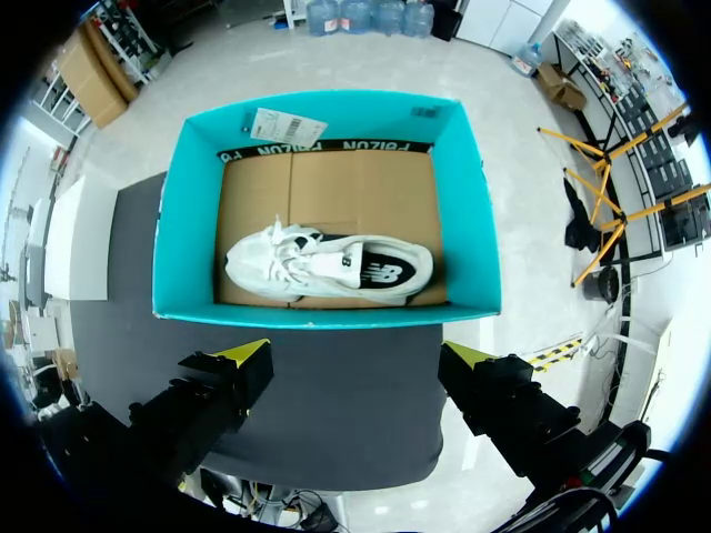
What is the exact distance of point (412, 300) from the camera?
35.9 cm

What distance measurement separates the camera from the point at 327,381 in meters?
0.348

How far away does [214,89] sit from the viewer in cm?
129.2

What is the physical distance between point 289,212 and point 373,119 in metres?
0.201

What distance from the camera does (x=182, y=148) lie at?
9.45 inches

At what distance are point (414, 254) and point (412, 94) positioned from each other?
0.213 m

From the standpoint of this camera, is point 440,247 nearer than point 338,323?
No

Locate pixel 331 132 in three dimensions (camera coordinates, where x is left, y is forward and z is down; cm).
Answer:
(4.1, 33.2, -20.5)

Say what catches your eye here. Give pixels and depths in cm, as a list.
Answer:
- paper tag [287, 127]: 30.6 cm
- shoebox [179, 233]: 25.8 cm

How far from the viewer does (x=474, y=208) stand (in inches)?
10.39

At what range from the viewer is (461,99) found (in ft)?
4.336

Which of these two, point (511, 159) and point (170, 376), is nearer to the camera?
point (170, 376)

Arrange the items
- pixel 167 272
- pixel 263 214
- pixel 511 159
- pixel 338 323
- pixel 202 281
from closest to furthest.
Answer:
1. pixel 338 323
2. pixel 167 272
3. pixel 202 281
4. pixel 263 214
5. pixel 511 159

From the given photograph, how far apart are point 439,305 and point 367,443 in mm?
284

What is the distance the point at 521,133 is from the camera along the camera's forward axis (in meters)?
1.305

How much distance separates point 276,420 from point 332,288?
0.292 m

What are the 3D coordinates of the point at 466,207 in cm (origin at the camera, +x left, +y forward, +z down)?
(-14.5, 28.6, -7.4)

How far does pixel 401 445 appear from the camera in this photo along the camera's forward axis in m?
0.334
